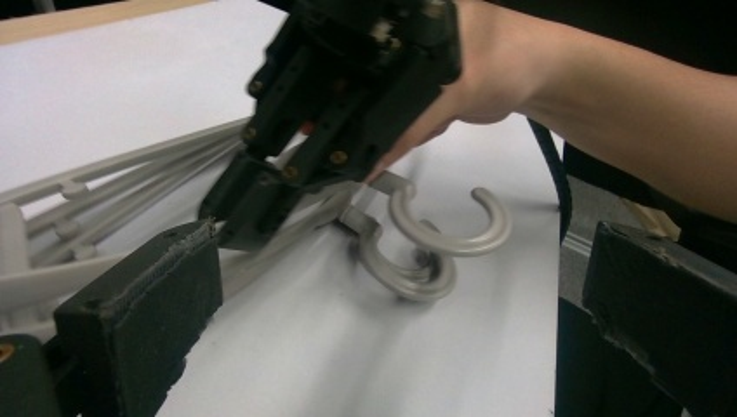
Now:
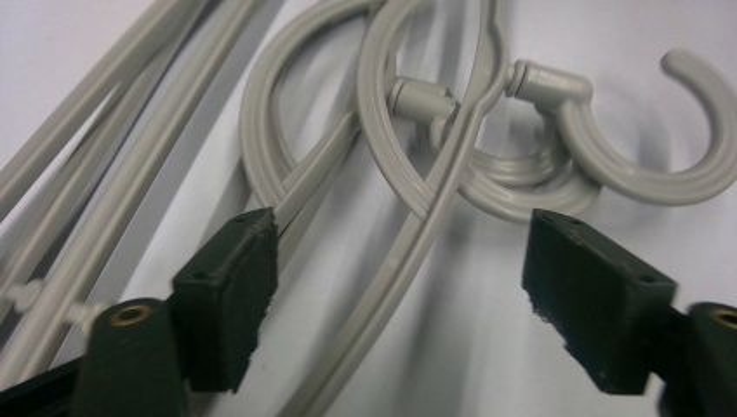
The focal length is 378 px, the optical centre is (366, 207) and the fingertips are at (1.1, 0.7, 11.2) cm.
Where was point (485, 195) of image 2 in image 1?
[390, 279]
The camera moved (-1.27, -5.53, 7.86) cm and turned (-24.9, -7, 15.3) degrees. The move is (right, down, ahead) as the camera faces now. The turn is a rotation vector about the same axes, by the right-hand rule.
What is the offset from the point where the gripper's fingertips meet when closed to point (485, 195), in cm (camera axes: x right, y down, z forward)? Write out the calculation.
In image 1: (390, 279)
Lens distortion: small
Corrected for the turn = (390, 279) rotated by (24.9, 7, -15.3) degrees = (434, 98)
Parallax in y = 98 - 195 = -97 px
Pixels from centre = 98 - 207 = -109 px
Depth = (focal length · move down - pixels from centre · move ahead) / parallax = (378 · (-5.53) - (-109) · 7.86) / (-97) = (-2090.34 - (-856.74)) / (-97) = -1233.6 / (-97) = 12.7 cm
Right of the camera = (x - centre x) · depth / focal length = (485 - 366) · 12.7 / 378 = 4.0 cm
Down from the camera = (y - centre y) · depth / focal length = (195 - 207) · 12.7 / 378 = -0.4 cm
Offset = (right, down, depth) - fingertips = (4.0, -0.4, 12.7) - (1.1, 0.7, 11.2) = (2.9, -1.1, 1.5) cm
Is that point where the fingertips would close? no
